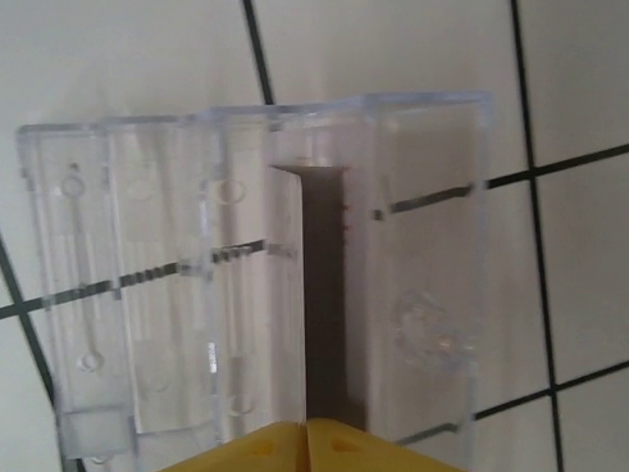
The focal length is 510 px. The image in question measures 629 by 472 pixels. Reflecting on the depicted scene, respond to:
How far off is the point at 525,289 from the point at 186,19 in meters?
0.170

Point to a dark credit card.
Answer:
(323, 291)

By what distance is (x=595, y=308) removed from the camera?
0.230m

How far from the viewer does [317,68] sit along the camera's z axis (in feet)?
0.594

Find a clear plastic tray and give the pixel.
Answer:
(137, 317)

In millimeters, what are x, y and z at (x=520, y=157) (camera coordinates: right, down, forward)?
(82, -31, 208)

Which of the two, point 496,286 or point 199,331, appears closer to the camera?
point 199,331

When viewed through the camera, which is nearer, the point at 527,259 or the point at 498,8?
the point at 498,8

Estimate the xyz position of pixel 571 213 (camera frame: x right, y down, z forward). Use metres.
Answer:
(0.109, -0.009, 0.218)

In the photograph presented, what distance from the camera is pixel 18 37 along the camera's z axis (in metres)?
0.155

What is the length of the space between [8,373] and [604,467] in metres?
0.268

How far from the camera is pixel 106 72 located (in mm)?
163

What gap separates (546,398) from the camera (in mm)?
231

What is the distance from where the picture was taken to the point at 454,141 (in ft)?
0.645

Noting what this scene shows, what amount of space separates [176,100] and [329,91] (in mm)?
54

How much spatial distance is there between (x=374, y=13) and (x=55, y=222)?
0.132 m

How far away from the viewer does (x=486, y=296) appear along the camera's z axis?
21.4 centimetres

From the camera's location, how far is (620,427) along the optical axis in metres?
0.246
